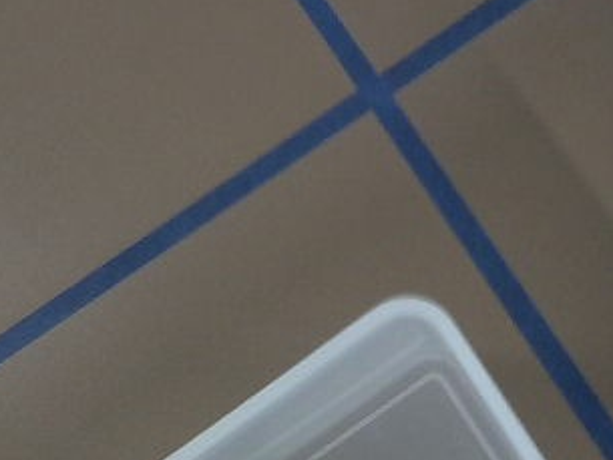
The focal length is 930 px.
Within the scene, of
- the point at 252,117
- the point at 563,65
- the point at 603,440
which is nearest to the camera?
the point at 603,440

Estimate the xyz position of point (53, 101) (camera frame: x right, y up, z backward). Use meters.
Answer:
(-0.105, 0.054, -0.395)

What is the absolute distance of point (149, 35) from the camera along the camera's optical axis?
391mm

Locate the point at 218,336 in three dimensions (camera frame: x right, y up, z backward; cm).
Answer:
(-3.3, -4.0, -36.3)

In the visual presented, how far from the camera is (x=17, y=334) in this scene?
1.249 feet

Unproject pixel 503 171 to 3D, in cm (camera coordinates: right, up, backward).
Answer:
(7.5, 2.2, -35.0)

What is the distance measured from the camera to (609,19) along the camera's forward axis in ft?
1.148

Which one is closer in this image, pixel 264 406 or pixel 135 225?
pixel 264 406

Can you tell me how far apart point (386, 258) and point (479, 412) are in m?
0.066

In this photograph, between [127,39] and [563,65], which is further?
[127,39]

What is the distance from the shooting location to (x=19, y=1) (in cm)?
40.7

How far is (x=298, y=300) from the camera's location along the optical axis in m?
0.359

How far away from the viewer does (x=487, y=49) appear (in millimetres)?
359

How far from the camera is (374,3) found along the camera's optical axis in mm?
372

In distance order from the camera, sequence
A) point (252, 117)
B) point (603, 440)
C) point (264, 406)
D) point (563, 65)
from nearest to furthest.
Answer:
1. point (264, 406)
2. point (603, 440)
3. point (563, 65)
4. point (252, 117)

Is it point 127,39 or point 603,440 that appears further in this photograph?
point 127,39

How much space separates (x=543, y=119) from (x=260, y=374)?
0.144 metres

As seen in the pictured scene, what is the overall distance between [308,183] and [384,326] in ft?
0.400

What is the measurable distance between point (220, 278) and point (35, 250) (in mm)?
78

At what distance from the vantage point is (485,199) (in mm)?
349

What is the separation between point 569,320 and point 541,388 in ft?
0.087

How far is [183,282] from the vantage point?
370mm

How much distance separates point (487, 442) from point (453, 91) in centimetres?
13.2
